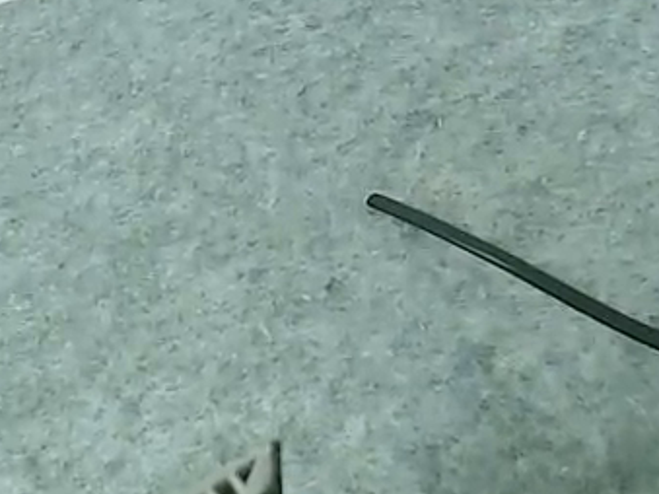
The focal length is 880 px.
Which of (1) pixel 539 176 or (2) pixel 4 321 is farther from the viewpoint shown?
(2) pixel 4 321

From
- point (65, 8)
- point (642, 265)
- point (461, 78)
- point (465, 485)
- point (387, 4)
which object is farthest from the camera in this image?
point (65, 8)

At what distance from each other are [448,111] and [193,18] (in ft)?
0.416

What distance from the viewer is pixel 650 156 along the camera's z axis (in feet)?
0.849

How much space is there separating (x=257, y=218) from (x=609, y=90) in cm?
12.0

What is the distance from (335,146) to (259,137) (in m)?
0.030

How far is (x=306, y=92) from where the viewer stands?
32.1 centimetres

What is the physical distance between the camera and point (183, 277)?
0.288m

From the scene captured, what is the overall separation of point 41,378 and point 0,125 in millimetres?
127

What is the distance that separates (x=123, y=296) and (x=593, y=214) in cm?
15.2

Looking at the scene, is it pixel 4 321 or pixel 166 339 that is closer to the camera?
pixel 166 339

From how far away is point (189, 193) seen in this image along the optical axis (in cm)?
31.0

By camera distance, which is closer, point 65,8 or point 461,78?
point 461,78

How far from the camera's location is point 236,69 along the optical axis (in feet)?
1.116

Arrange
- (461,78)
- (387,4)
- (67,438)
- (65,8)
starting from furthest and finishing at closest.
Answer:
(65,8) → (387,4) → (461,78) → (67,438)

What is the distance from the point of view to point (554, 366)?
0.751ft

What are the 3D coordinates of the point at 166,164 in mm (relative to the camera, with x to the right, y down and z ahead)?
(-59, -29, 322)

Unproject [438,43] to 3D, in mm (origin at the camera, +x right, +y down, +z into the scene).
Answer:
(39, -71, 314)

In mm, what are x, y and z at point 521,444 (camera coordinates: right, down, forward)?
(49, 50, 219)

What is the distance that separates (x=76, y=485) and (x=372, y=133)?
14.6 centimetres

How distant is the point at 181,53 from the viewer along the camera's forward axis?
356mm

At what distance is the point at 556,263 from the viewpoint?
0.248 m

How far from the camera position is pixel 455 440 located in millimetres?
226
